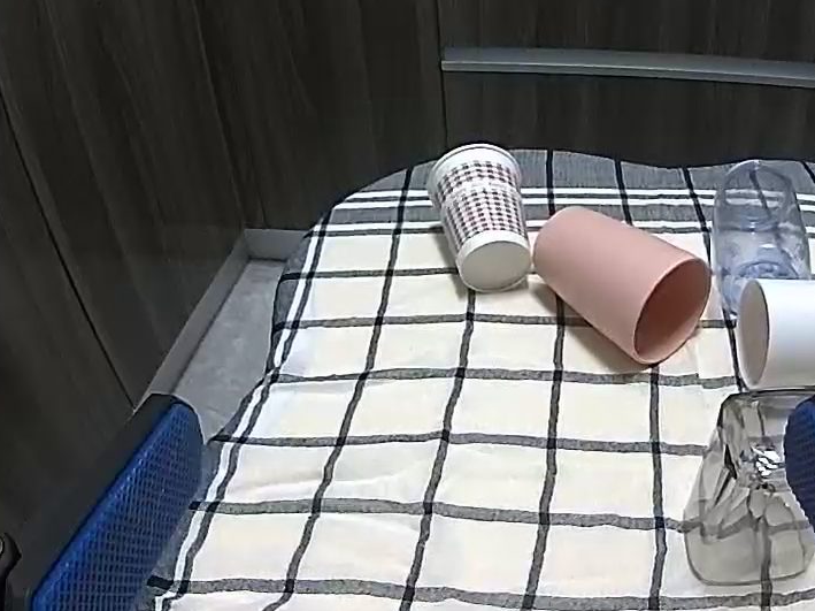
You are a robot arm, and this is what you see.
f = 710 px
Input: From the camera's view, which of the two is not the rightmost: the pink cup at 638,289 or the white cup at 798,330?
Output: the pink cup
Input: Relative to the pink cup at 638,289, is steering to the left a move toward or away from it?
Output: away from
